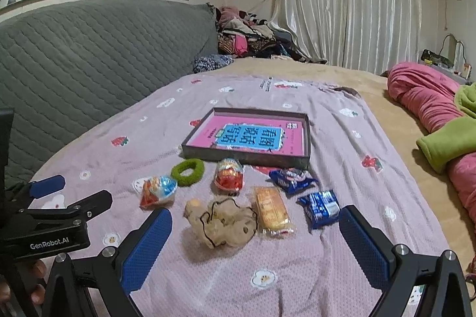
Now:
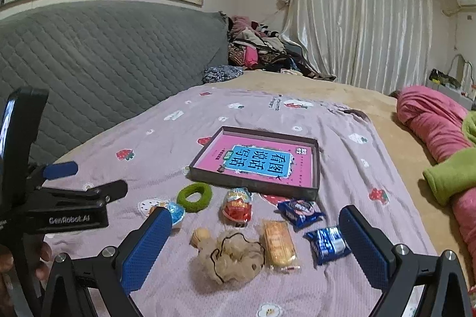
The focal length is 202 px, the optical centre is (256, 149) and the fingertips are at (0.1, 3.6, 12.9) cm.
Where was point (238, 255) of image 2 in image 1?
[229, 221]
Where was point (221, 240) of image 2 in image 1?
[211, 205]
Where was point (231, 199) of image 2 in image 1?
[222, 169]
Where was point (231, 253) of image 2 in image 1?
[223, 218]
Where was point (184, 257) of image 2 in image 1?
[177, 228]
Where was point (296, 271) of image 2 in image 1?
[289, 235]
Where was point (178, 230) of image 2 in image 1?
[172, 203]
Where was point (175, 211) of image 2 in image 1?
[167, 183]
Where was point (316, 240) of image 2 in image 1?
[309, 204]
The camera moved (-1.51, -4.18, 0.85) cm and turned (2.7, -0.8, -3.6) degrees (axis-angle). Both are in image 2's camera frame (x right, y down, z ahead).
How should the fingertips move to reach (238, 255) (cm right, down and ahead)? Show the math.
In image 1: (229, 221)
Lens distortion: too large to triangulate
Estimated depth ≈ 26.0 cm
Right of the camera ≈ -2.7 cm
Down from the camera ≈ 15.3 cm
Offset = (right, down, depth) − fingertips = (-2.7, 15.3, 26.0) − (0.1, 3.6, 12.9) = (-2.8, 11.7, 13.1) cm
Would the fingertips close on that exact spot? no
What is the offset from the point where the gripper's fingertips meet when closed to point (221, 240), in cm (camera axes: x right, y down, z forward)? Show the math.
In image 1: (211, 205)
Lens distortion: too large to triangulate
Estimated depth ≈ 26.3 cm
Right of the camera ≈ -5.0 cm
Down from the camera ≈ 13.0 cm
Offset = (right, down, depth) − fingertips = (-5.0, 13.0, 26.3) − (0.1, 3.6, 12.9) = (-5.1, 9.4, 13.4) cm
Would the fingertips close on that exact spot? no
